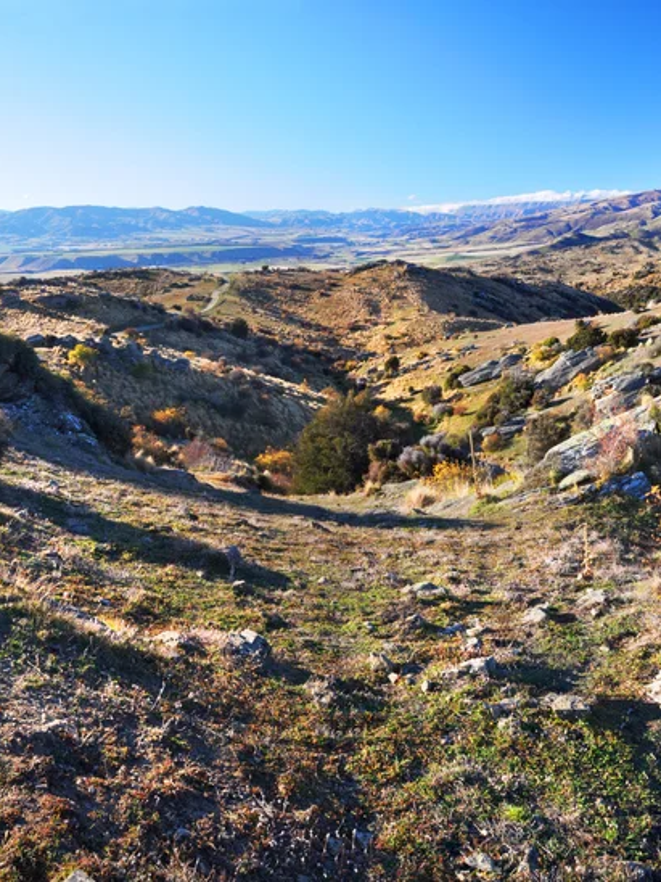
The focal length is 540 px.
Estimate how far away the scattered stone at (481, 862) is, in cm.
453.5
